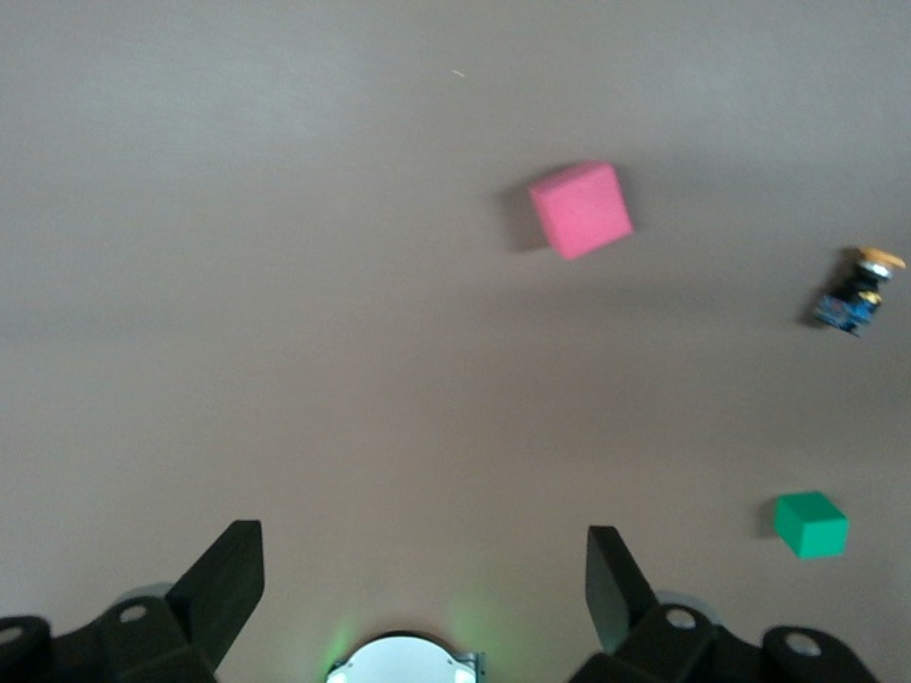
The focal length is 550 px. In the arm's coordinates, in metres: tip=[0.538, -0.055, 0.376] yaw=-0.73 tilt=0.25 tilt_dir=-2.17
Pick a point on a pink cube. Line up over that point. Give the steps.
Pink cube: pixel (580, 205)
Going straight down, the gripper lands at: (434, 282)
Offset right in the image ≈ 0.120 m
Offset up in the image ≈ 0.073 m
Image right, in the arm's axes = (cos(yaw), sin(yaw)) = (cos(-0.73), sin(-0.73)) = (0.745, -0.667)
Image up, in the arm's axes = (-sin(yaw), cos(yaw)) = (0.667, 0.745)
Move = offset right * image right + offset up * image up = 0.120 * (0.745, -0.667) + 0.073 * (0.667, 0.745) = (0.138, -0.026) m
New position = tip + move = (0.538, -0.055) + (0.138, -0.026) = (0.676, -0.081) m
Distance to move = sqrt(0.138^2 + (-0.026)^2) = 0.140 m
Lined up before moving (within 0.02 m)? 0.140 >= 0.02, so no
